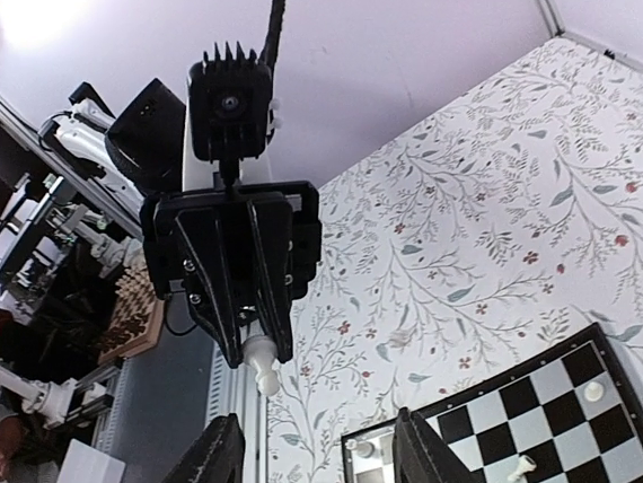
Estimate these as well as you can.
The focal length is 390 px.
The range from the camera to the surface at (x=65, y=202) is 87.3 cm.
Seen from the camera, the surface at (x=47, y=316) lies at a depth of 259.8 cm.
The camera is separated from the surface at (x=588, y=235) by 34.5 cm.
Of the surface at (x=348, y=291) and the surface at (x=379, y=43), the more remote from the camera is the surface at (x=379, y=43).
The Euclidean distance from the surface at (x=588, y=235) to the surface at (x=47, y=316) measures 346.6 cm.
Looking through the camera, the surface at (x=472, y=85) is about 70.2 cm away.
